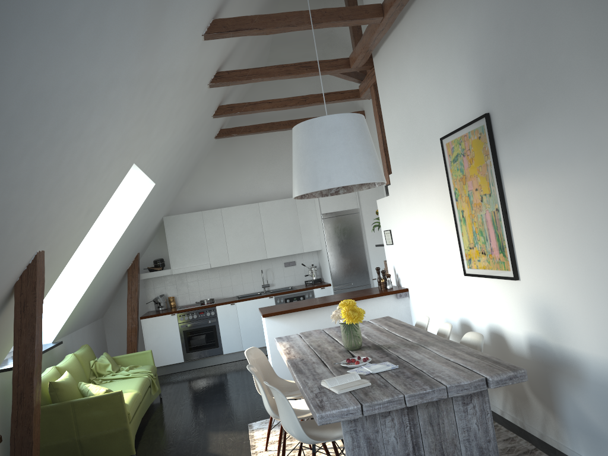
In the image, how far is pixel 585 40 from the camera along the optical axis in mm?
2672

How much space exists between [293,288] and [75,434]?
14.8 ft

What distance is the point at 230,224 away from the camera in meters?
8.33

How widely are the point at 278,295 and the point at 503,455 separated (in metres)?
4.99

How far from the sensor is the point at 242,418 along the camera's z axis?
5195 mm

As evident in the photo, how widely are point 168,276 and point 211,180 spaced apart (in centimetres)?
173

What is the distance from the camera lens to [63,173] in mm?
3379

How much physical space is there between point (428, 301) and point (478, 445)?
8.50ft

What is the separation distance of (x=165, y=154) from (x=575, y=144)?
13.8 feet

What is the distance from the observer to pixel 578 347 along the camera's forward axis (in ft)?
10.2

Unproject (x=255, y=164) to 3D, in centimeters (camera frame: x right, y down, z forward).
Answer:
(-82, -108, 891)

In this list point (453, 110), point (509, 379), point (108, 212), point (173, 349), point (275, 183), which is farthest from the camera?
point (275, 183)

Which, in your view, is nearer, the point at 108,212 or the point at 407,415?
the point at 407,415

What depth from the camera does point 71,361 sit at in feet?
18.1

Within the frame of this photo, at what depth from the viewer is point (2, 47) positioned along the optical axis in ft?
6.72

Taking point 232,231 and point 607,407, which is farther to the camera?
point 232,231

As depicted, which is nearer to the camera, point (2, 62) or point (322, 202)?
point (2, 62)

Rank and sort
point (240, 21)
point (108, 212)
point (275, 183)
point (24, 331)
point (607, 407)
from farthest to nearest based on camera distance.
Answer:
point (275, 183)
point (108, 212)
point (240, 21)
point (24, 331)
point (607, 407)

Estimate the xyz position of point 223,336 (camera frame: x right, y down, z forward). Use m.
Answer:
(-1.22, 1.64, 7.95)

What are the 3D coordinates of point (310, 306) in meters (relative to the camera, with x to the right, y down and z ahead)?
(0.07, 0.86, 5.82)

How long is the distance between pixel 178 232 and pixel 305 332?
394 centimetres

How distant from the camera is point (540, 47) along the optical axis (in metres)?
3.03

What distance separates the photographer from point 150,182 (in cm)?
607
